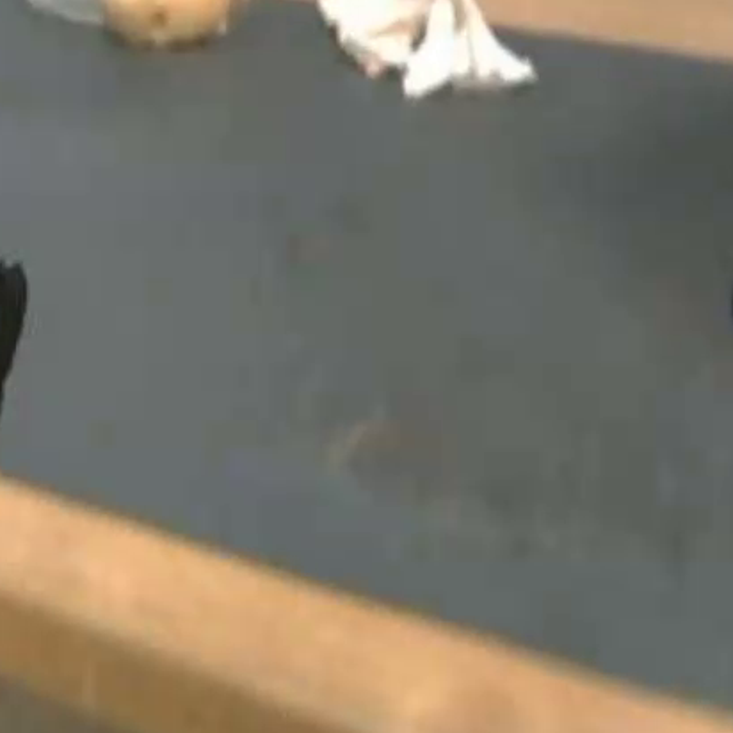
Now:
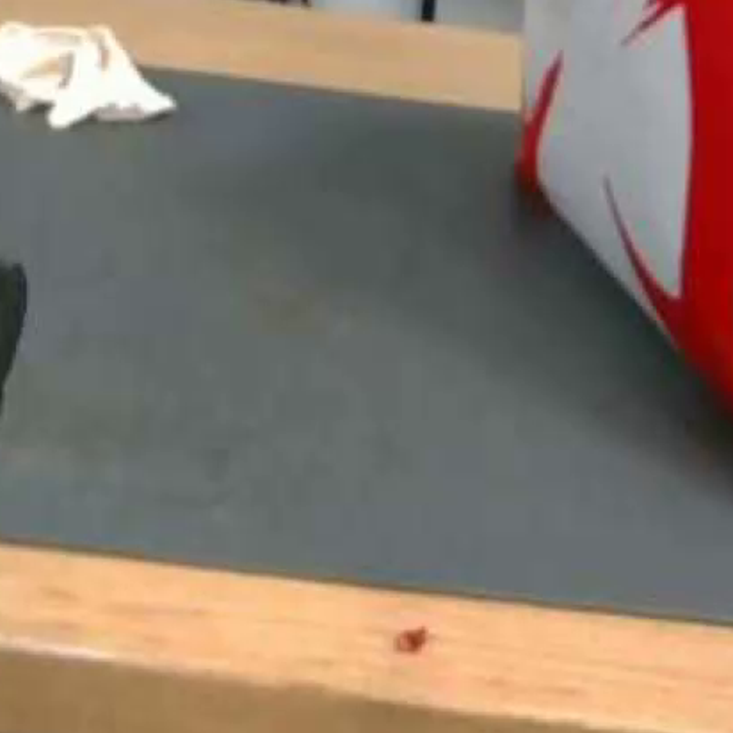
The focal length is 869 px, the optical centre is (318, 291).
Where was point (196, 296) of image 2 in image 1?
[601, 314]
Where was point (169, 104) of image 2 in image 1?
[529, 70]
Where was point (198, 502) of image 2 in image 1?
[657, 604]
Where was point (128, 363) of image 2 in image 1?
[537, 396]
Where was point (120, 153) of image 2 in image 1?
[474, 127]
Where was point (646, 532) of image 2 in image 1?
out of view
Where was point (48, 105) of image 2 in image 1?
[401, 70]
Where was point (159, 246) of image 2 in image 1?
[547, 245]
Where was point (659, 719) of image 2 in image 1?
out of view
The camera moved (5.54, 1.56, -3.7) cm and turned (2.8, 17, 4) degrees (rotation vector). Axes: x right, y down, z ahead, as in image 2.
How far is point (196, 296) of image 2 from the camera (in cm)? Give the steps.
Same point in image 1: (601, 314)
Lens distortion: small
Corrected for the turn = (601, 314) rotated by (-2.8, -17, -4) degrees = (336, 345)
Parallax in x = 336 − 196 = 140 px
Pixels from centre = 336 − 318 = 18 px
Depth = (focal length × move right − pixels from centre × move ahead) ÷ parallax = (869 × 5.54 − 18 × (-3.7)) ÷ 140 = (4814.26 − (-66.6)) ÷ 140 = 4880.86 ÷ 140 = 34.9 cm
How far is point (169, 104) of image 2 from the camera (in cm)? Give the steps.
Same point in image 1: (529, 70)
Lens distortion: small, but non-square pixels can throw off triangulation
Estimated depth ≈ 51.9 cm
